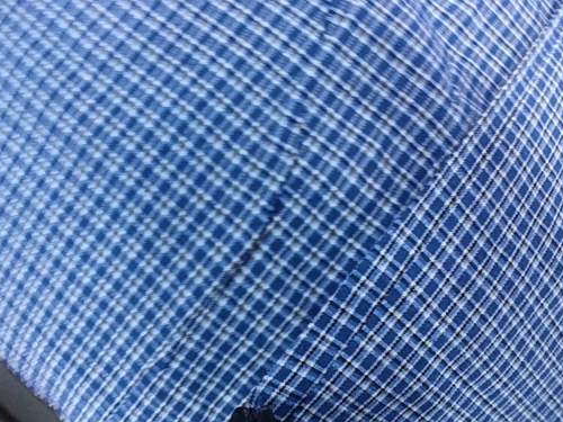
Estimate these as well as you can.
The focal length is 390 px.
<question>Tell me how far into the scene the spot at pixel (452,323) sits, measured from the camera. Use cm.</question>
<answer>10.7 centimetres or so.</answer>
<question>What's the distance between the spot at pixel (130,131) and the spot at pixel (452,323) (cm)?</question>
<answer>approx 11.4 centimetres</answer>
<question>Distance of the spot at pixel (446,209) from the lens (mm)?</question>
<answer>The depth is 110 millimetres.</answer>
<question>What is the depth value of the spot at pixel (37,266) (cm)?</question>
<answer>Looks like 10.9 centimetres.</answer>
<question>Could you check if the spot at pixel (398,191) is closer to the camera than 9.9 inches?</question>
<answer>yes</answer>
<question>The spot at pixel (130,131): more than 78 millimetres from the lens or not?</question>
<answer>yes</answer>
